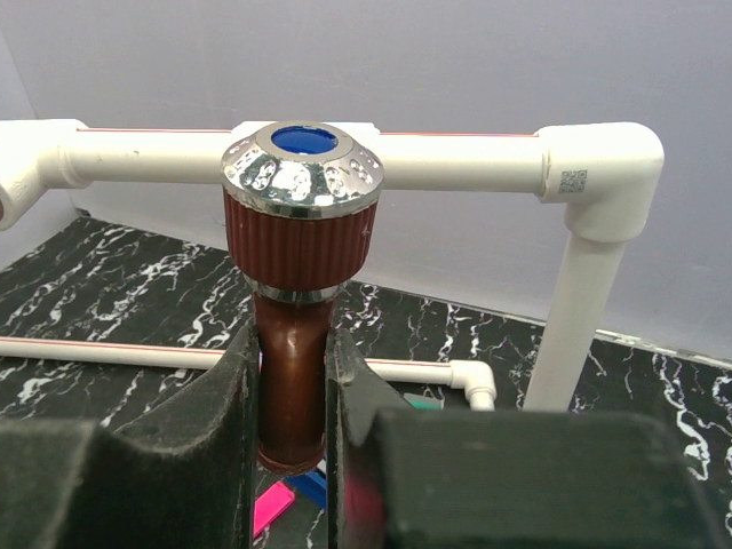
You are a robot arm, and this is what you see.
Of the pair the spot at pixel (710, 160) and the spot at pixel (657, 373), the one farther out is the spot at pixel (657, 373).
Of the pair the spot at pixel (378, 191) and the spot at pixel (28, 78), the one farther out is the spot at pixel (28, 78).
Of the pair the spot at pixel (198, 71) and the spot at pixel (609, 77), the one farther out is the spot at pixel (198, 71).
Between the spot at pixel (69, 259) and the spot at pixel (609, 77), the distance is 81.4 cm.
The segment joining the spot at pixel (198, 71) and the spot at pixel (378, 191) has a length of 66.8 cm.
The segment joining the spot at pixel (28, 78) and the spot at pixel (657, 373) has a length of 103.3 cm.
